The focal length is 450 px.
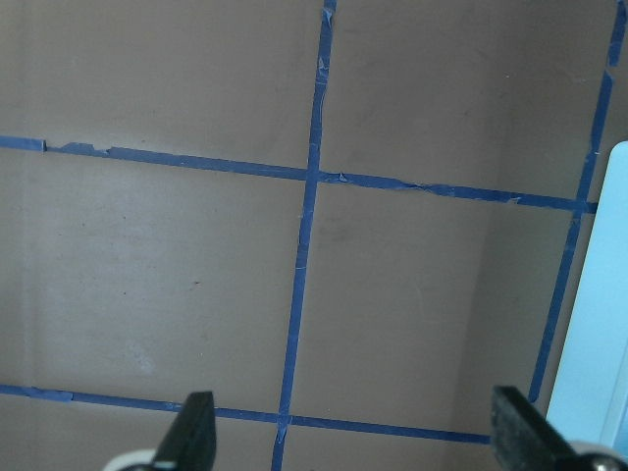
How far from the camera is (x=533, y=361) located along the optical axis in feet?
1.42

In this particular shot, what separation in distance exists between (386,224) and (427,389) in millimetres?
168

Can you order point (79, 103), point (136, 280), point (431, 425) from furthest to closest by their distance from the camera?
point (431, 425)
point (136, 280)
point (79, 103)

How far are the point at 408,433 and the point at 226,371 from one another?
0.19 meters

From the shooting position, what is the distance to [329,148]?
0.39 metres

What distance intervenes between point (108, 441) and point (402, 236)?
35.4 cm

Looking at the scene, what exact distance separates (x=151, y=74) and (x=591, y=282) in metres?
0.42

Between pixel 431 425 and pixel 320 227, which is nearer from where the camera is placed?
pixel 320 227

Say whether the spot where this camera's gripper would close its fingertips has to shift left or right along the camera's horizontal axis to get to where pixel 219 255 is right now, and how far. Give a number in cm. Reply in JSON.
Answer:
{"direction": "left", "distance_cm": 10.2}

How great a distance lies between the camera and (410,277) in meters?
0.41

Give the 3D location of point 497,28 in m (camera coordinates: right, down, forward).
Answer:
(0.146, -0.167, 0.371)

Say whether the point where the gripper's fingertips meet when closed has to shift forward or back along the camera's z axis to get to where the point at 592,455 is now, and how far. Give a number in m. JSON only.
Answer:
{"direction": "back", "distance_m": 0.055}

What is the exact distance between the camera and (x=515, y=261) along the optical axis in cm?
41.2

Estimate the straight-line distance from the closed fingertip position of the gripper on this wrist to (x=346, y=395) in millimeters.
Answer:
297

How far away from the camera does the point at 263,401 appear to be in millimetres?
441

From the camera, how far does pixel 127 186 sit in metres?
0.40

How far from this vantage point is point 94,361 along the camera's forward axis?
0.43m

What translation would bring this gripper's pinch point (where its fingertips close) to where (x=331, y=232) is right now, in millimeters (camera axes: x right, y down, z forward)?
(-1, -60, 247)

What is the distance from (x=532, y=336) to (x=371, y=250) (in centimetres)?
17.4

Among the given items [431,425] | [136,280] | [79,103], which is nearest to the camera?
[79,103]

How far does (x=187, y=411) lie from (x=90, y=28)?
0.36 m

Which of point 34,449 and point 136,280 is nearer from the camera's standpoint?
point 136,280

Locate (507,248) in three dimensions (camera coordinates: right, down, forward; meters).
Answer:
(0.170, 0.015, 0.409)

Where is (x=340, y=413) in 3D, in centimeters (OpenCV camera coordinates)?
(2.0, 17.7, 44.4)

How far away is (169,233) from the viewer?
40.8 cm

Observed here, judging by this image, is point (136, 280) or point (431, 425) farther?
point (431, 425)

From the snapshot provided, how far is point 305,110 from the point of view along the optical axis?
38.5cm
